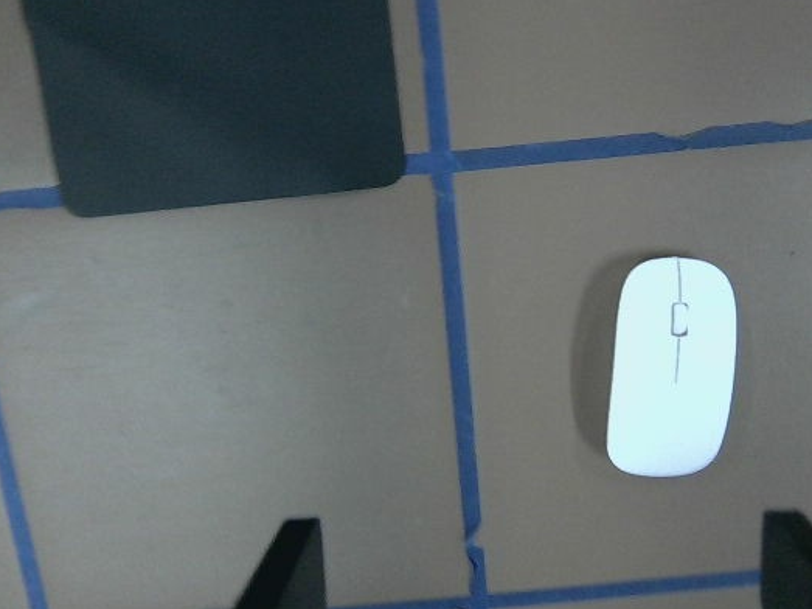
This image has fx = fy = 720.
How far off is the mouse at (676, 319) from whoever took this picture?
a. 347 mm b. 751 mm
a.
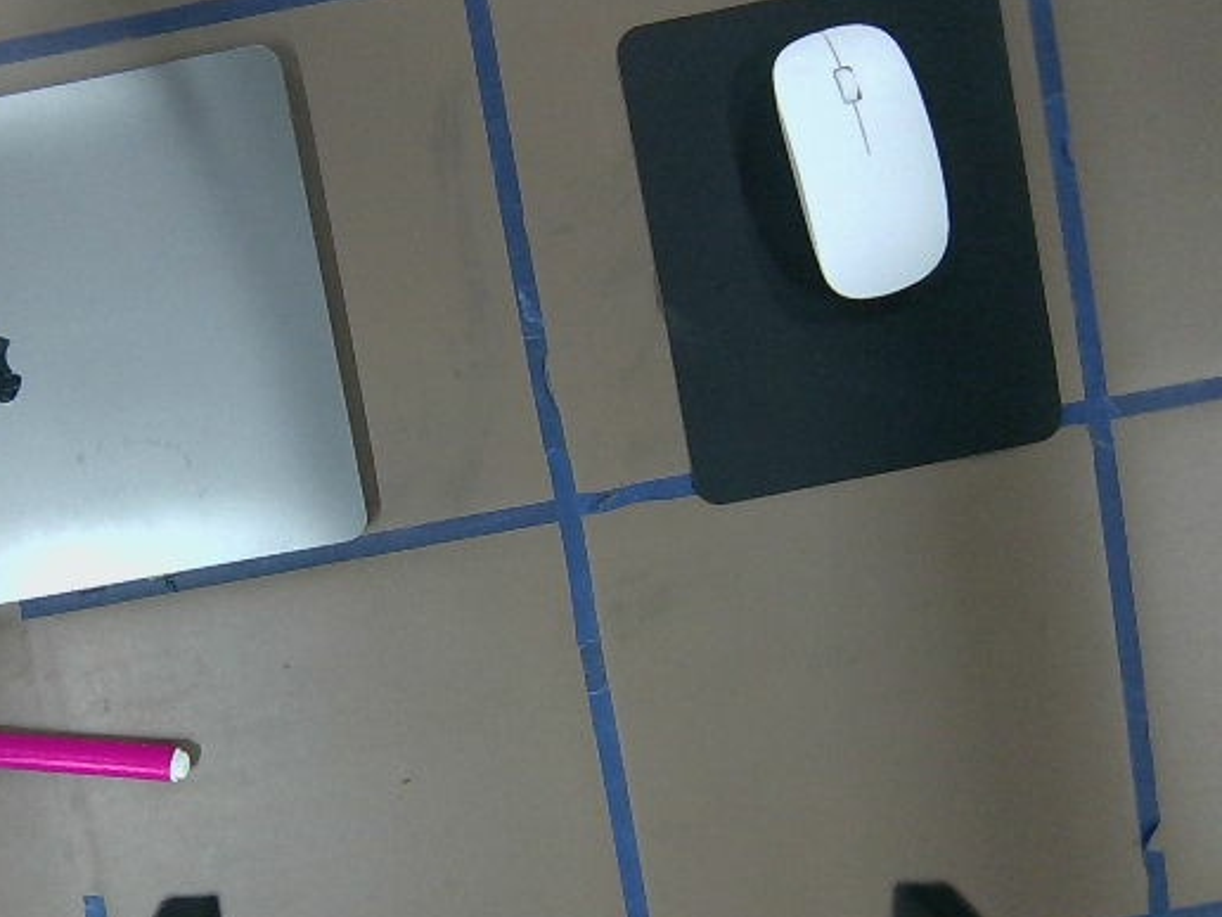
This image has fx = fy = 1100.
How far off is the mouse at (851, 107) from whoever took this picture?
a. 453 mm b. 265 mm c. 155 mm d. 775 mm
a.
